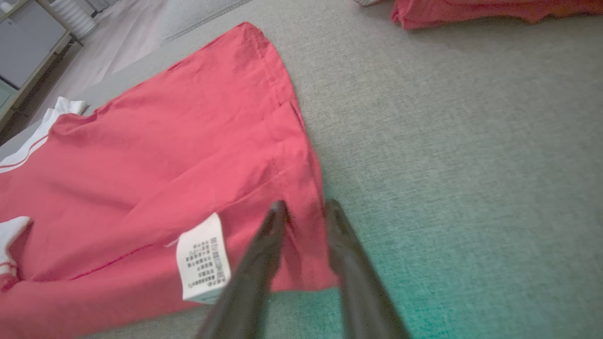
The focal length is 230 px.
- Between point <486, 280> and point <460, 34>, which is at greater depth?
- point <460, 34>
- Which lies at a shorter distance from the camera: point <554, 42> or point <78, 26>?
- point <554, 42>
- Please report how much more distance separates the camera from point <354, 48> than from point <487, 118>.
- approximately 2.1 in
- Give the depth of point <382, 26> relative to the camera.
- approximately 7.1 in
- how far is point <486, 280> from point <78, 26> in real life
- approximately 148.0 in
